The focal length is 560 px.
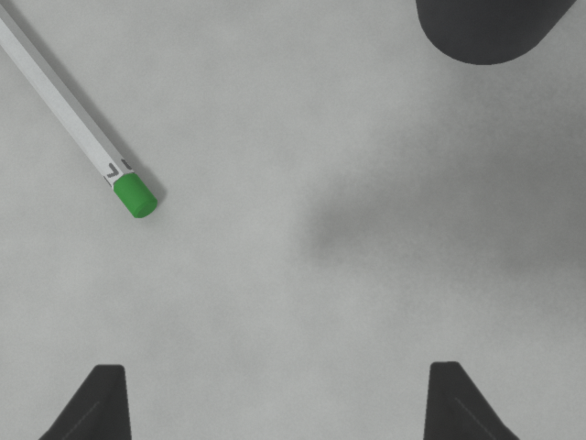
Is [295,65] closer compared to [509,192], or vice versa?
[509,192]

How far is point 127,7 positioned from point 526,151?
0.163 meters

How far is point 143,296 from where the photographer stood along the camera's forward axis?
0.683 ft

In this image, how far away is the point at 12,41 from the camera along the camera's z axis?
0.223 m

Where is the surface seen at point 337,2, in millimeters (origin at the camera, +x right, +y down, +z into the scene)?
(17, -82, 211)

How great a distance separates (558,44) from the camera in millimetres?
194

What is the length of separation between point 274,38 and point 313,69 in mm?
20

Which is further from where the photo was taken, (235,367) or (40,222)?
(40,222)

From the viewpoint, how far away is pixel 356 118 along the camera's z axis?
0.203 m

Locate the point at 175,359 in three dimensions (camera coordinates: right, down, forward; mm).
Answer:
(-42, 50, 203)

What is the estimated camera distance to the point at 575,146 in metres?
0.188

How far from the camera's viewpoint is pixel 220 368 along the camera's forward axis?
0.199 meters

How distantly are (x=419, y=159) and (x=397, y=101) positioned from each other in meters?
0.023

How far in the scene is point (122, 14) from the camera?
0.227m

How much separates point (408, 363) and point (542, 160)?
8.2cm

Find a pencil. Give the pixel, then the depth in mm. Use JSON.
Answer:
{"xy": [76, 119], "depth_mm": 213}

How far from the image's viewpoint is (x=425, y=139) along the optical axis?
197 millimetres
